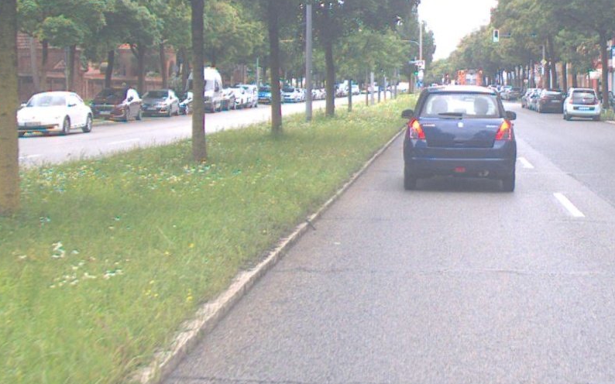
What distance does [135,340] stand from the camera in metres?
6.57

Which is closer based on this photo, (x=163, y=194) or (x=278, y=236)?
(x=278, y=236)

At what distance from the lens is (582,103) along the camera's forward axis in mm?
58553

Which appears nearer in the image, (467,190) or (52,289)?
(52,289)

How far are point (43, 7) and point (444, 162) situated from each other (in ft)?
129

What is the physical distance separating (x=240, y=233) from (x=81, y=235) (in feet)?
4.40

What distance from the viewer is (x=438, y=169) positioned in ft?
57.2

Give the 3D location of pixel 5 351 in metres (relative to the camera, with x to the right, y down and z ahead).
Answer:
(-1.42, 0.71, 6.29)

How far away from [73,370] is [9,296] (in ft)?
6.51

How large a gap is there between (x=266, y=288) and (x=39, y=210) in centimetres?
373

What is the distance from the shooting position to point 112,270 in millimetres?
8854

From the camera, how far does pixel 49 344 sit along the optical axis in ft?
21.0

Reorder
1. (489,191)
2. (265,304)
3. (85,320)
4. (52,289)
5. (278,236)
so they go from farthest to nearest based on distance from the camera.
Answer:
1. (489,191)
2. (278,236)
3. (265,304)
4. (52,289)
5. (85,320)

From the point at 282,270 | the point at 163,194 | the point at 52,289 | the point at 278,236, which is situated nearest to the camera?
the point at 52,289

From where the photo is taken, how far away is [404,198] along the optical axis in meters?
16.9

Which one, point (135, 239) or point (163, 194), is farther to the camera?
point (163, 194)

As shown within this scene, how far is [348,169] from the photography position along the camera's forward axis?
1947 cm

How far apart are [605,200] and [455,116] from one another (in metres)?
2.51

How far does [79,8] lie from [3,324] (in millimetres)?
50493

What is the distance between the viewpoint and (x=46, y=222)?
1168 centimetres

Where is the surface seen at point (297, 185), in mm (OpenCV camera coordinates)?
(-107, -82, 15211)

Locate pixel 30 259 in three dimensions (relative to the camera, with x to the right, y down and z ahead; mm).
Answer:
(-1977, 452, 9497)

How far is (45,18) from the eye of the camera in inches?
2200
